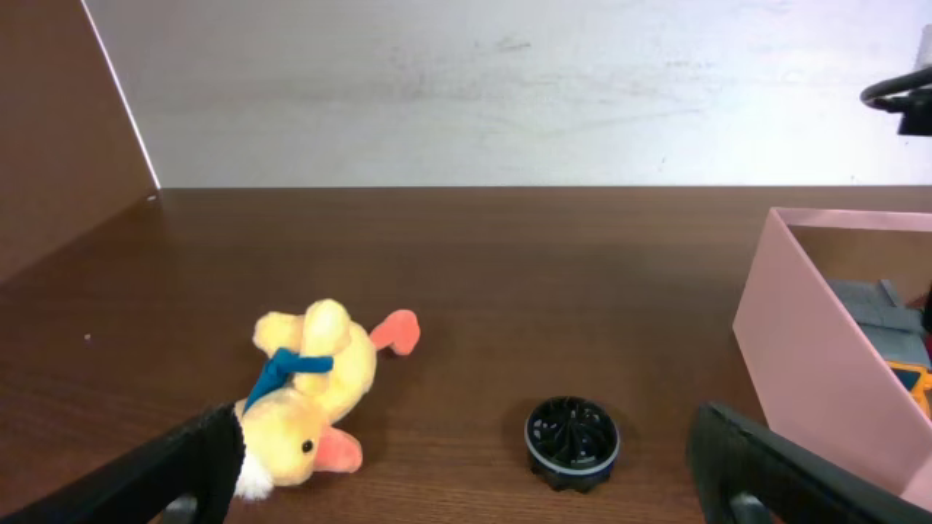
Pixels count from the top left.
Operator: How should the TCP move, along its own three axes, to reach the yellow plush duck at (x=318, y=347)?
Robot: Left by 8.8cm, then down by 9.4cm, then forward by 15.6cm
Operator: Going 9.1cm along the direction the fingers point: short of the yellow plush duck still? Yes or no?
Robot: Yes
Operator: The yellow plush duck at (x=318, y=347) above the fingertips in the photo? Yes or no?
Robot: Yes
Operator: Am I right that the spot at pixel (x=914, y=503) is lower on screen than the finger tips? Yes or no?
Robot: Yes
